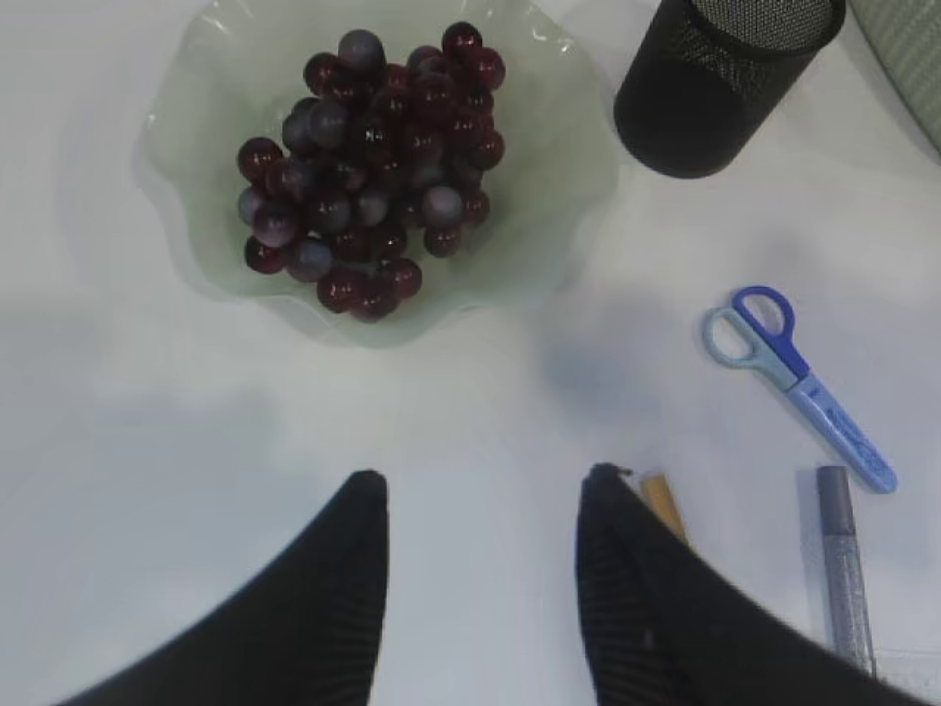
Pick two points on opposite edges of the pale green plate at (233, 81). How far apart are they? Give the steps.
Actual size ≈ 21.3 cm
Edge pixels: (159, 172), (618, 172)
Size in the image = 618 - 159 = 459 px
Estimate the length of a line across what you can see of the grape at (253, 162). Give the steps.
Actual size ≈ 1.8 cm
Edge pixels: (244, 175), (270, 140)
Size in the image = sqrt((270 - 244)^2 + (175 - 140)^2) = 44 px
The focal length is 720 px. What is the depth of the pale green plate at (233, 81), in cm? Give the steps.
Depth = focal length * actual size / size in the image = 720 * 21.3 / 459 = 33.4 cm
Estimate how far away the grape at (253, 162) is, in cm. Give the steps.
Depth = focal length * actual size / size in the image = 720 * 1.8 / 44 = 29.5 cm
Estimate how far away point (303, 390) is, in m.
0.349
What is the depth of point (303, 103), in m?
0.314
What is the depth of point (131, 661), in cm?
29.9
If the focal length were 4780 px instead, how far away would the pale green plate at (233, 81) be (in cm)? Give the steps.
Depth = focal length * actual size / size in the image = 4780 * 21.3 / 459 = 221.8 cm
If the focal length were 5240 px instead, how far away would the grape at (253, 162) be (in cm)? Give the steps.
Depth = focal length * actual size / size in the image = 5240 * 1.8 / 44 = 214.4 cm
